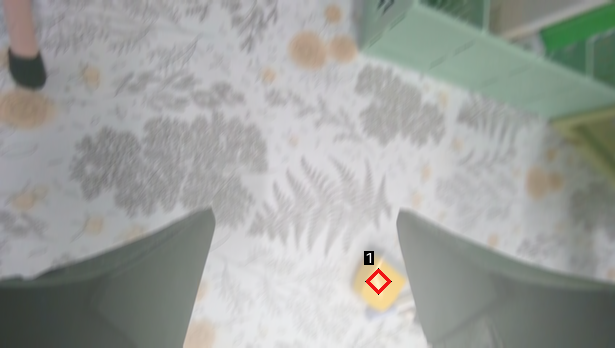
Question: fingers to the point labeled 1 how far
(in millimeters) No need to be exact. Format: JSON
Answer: {"estimate_mm": 186}

